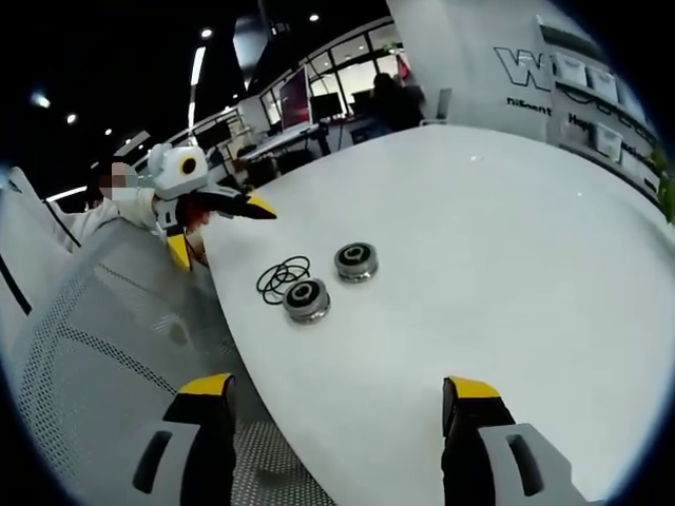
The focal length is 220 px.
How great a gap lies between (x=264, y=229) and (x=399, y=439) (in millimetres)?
345

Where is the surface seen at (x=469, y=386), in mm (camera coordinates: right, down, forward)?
(62, 56, 83)

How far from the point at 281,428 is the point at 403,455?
3.37 inches

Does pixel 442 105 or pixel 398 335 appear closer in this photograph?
pixel 398 335

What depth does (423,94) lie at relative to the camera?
5.431 feet

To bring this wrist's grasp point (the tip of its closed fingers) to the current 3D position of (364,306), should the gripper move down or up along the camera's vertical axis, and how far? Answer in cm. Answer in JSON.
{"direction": "up", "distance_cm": 2.9}

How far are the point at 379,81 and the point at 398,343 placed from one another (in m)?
2.39

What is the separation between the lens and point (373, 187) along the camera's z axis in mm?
369

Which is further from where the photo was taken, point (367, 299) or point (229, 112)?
point (229, 112)

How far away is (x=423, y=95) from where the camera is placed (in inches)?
65.45

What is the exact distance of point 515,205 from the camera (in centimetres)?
24.0

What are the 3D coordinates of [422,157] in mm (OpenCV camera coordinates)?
(192, -260, 450)

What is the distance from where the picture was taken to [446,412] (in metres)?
0.08

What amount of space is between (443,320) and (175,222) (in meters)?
0.29

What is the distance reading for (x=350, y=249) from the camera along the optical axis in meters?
0.22

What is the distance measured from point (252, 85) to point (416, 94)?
372.4 centimetres

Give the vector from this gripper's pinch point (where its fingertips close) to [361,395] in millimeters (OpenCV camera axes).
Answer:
(10, 24, 8)

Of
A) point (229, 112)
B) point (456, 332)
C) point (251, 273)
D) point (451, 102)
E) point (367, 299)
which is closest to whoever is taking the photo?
point (456, 332)

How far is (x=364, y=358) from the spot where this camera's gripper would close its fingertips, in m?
0.03

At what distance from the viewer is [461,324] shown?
0.494ft

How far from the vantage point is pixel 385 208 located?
305mm

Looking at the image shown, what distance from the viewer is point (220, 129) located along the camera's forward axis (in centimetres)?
245.5

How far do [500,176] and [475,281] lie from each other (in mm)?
293

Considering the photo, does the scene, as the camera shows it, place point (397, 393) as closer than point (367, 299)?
Yes

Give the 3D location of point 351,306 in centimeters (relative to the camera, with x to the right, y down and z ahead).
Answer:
(1.0, 3.3, 19.4)

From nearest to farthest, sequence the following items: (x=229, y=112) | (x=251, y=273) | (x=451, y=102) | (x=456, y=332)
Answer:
1. (x=456, y=332)
2. (x=251, y=273)
3. (x=451, y=102)
4. (x=229, y=112)

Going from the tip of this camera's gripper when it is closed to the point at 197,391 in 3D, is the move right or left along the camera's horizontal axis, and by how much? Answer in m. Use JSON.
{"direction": "left", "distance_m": 0.072}
